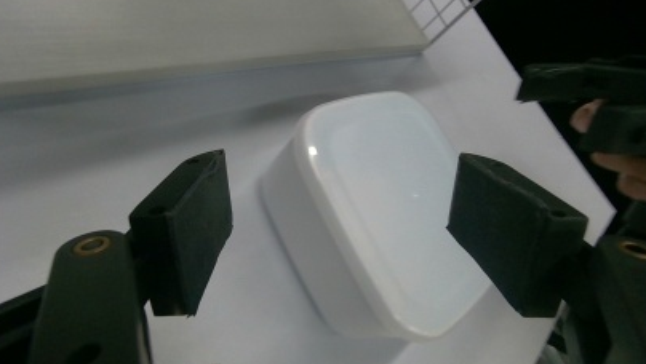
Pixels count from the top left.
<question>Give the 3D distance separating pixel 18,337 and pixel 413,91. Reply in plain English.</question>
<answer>The distance from pixel 18,337 to pixel 413,91 is 34.9 centimeters.</answer>
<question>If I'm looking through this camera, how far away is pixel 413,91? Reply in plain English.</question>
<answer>The camera sees pixel 413,91 at a depth of 35.4 centimeters.</answer>
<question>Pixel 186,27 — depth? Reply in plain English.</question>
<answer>Pixel 186,27 has a depth from the camera of 21.0 centimeters.</answer>
